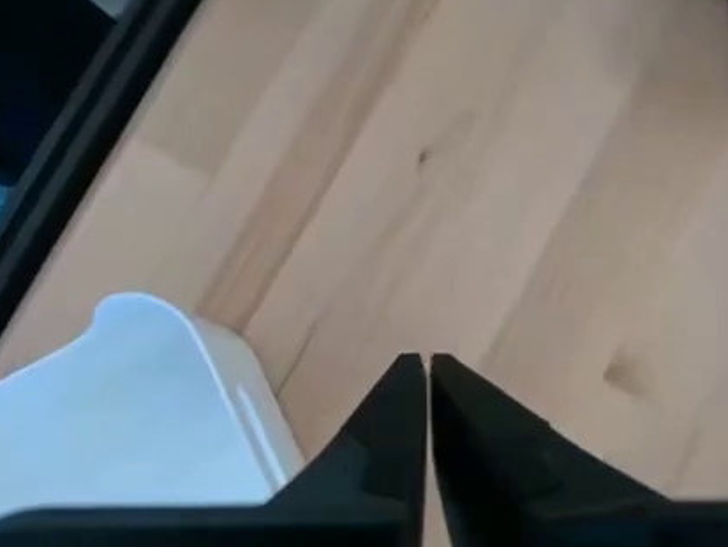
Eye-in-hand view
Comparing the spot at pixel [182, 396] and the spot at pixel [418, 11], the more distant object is the spot at pixel [418, 11].
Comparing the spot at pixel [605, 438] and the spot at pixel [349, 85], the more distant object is the spot at pixel [349, 85].
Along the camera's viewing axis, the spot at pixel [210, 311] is 250 mm out.
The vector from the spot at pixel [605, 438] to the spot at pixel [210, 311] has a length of 172 mm.
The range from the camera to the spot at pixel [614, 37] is 249 mm.
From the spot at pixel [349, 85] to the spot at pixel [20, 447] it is 204 mm.
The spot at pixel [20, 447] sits 227 mm from the camera.
